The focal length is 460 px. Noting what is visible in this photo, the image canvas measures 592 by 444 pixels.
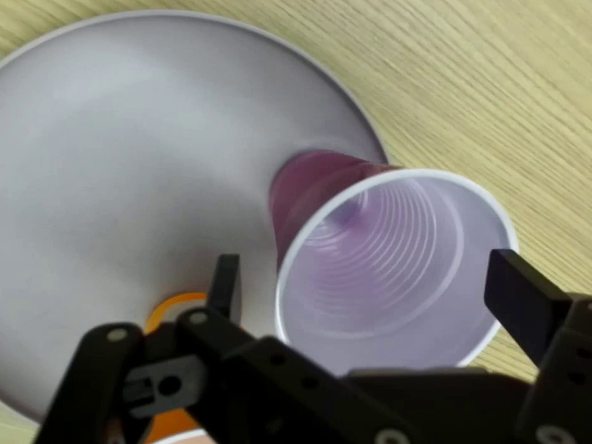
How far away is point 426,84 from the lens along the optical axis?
0.877 ft

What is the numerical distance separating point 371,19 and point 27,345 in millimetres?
267

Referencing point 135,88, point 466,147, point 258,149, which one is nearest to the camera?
point 135,88

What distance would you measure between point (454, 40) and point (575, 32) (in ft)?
0.251

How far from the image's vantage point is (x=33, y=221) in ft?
0.787

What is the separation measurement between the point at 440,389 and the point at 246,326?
8.51 inches

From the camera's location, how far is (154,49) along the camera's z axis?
22.4 centimetres

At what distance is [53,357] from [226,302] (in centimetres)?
20.0

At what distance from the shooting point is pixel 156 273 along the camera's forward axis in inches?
10.58

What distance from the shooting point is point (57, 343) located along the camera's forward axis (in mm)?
267

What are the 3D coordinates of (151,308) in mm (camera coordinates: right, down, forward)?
(-88, 53, 277)

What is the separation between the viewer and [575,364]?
9.1 cm

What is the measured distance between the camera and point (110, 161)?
0.784 ft

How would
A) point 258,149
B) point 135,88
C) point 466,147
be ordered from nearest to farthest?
point 135,88 → point 258,149 → point 466,147

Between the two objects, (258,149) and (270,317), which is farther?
(270,317)

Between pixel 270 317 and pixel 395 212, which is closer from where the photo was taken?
pixel 395 212

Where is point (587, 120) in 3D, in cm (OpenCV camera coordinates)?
(18.5, -6.4, 30.1)

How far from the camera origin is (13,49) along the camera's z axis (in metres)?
0.214

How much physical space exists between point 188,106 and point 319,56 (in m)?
0.075

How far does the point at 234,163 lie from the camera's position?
0.255m

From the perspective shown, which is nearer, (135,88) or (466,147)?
(135,88)

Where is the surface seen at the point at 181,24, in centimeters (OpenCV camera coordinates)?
(-5.6, -9.6, 22.2)

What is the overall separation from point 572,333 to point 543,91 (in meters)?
0.230
